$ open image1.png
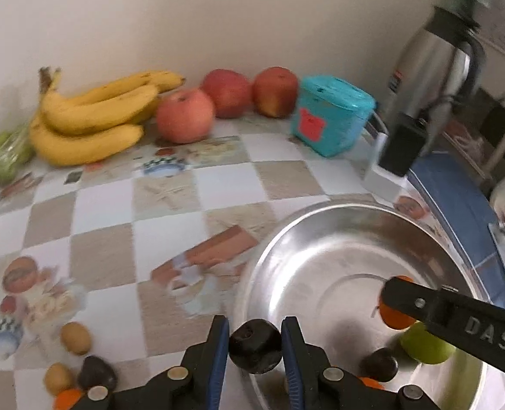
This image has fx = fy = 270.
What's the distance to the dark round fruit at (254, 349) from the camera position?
0.100 meters
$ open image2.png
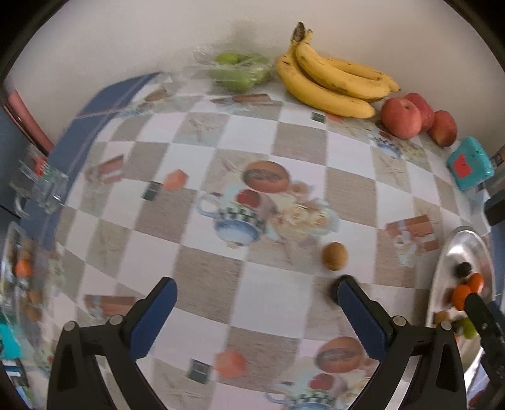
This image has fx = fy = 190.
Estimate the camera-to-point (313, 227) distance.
0.186 meters
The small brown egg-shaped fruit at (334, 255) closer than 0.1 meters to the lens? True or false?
false
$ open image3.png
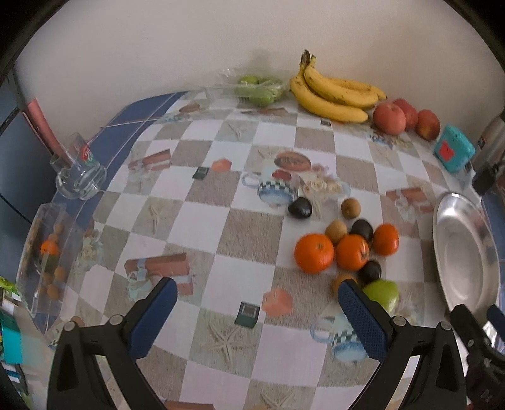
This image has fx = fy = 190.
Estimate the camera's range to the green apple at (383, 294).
0.144 meters
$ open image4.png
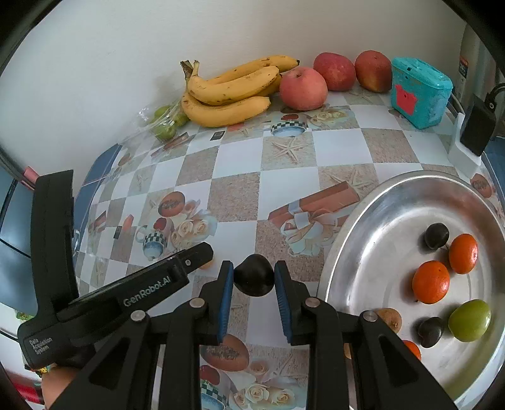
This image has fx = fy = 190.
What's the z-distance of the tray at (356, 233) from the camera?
0.135 meters
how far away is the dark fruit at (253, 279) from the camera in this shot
0.118 meters
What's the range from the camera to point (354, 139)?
0.200 meters
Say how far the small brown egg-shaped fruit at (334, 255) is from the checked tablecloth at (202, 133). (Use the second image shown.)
0.215 meters
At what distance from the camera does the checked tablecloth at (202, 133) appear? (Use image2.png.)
0.230 meters
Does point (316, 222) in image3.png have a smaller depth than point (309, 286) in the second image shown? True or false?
false
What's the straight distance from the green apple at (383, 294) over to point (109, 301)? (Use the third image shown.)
0.311 meters
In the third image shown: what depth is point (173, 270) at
0.201 meters
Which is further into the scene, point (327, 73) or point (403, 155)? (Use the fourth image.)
point (327, 73)
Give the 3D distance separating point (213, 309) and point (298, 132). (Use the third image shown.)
0.292 meters
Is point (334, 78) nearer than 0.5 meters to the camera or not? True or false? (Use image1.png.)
true
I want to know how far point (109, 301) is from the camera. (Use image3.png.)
0.182 meters
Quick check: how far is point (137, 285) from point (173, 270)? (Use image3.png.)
0.053 meters
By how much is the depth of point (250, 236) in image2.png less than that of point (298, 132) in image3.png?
0.115 meters
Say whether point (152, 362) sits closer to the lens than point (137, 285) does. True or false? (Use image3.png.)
true
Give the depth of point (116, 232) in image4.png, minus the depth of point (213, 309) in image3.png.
0.109 meters
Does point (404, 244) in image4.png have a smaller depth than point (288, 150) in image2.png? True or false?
true
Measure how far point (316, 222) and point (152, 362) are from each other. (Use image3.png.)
0.250 meters
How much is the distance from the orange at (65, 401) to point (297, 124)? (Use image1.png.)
0.372 meters
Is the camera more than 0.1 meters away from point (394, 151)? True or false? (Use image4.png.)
true
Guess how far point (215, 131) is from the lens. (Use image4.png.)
0.296 meters
